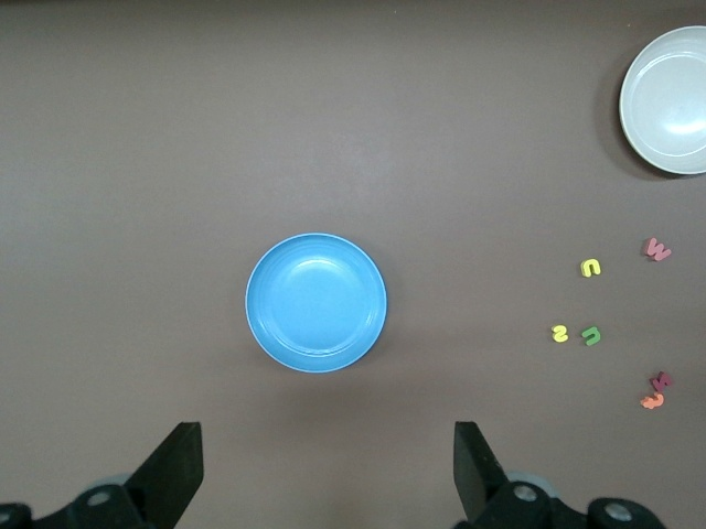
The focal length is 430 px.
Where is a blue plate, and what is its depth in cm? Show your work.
Location: (314, 297)
Edge pixels: (246, 303), (385, 303)
Apparent span = 385 - 246 = 139 px
Actual span ≈ 19.5 cm
Distance = focal length × actual span / apparent span = 430 × 19.5 / 139 = 60.3 cm
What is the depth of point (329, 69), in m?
0.597
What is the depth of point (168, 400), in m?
0.633
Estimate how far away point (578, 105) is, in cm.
60.1
